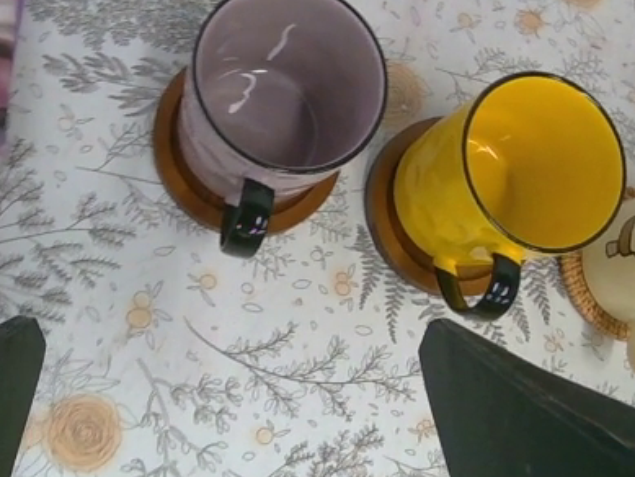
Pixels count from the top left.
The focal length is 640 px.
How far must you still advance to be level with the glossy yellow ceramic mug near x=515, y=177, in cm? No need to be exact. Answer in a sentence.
For the fingertips to be even with the glossy yellow ceramic mug near x=515, y=177, the arm must advance 19 cm.
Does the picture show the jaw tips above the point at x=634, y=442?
Yes.
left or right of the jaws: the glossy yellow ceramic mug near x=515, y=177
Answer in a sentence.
To grasp the glossy yellow ceramic mug near x=515, y=177, the jaws have to slide right.
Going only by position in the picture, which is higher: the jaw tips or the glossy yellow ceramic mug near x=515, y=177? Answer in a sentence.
In the picture, the glossy yellow ceramic mug near x=515, y=177 appears higher than the jaw tips.
